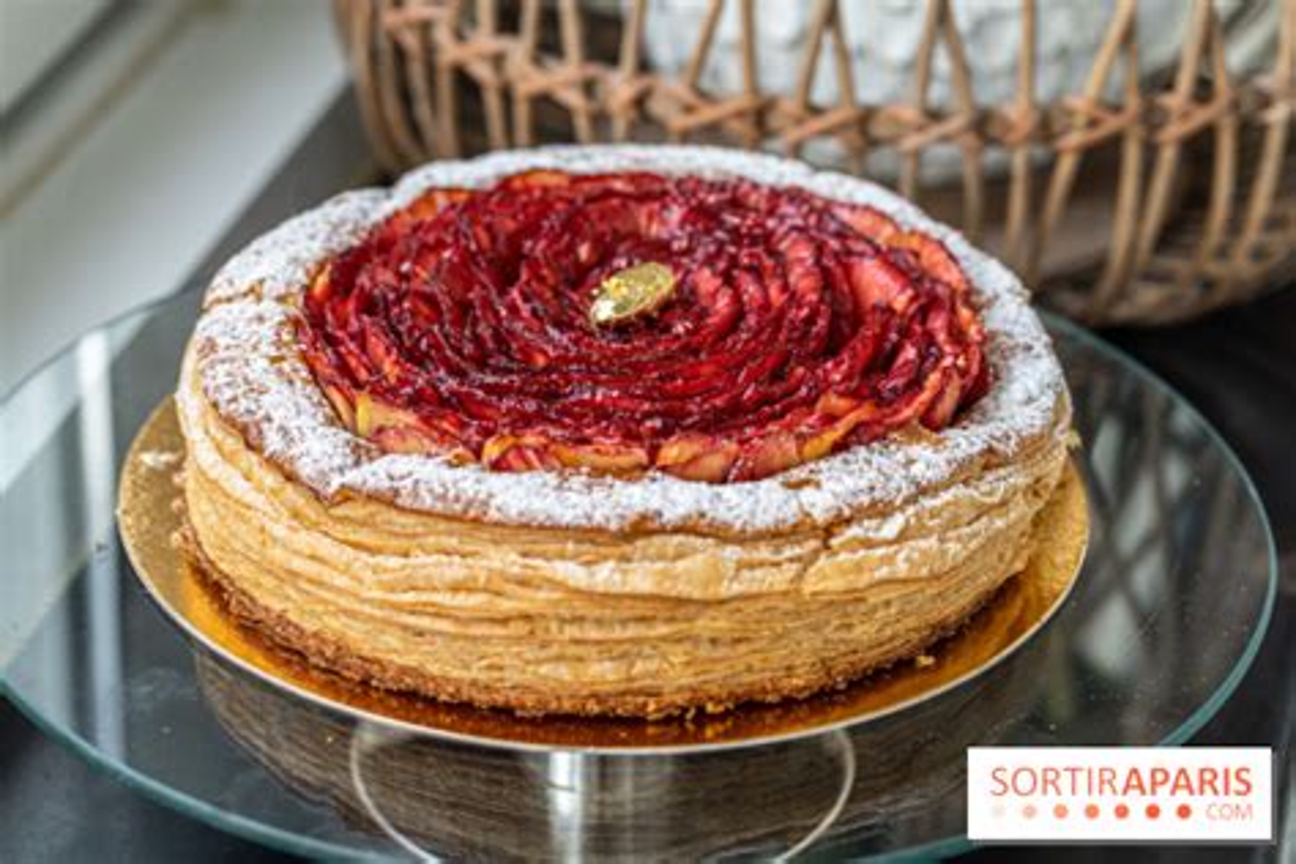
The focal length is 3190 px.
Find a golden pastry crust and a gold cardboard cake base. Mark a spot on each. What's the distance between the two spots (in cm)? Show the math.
Golden pastry crust: at (597, 542), depth ≈ 73.0 cm
Gold cardboard cake base: at (512, 728), depth ≈ 74.5 cm
Offset across the image ≈ 4.8 cm
Depth offset = 74.5 - 73.0 = 1.5 cm
Distance = sqrt(offset across the image^2 + depth offset^2) = sqrt(4.8^2 + 1.5^2) = 5.0 cm
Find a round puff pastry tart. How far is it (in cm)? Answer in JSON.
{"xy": [613, 427], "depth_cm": 75.2}
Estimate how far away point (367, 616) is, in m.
0.748
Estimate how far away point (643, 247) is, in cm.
84.0
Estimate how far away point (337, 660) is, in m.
0.760
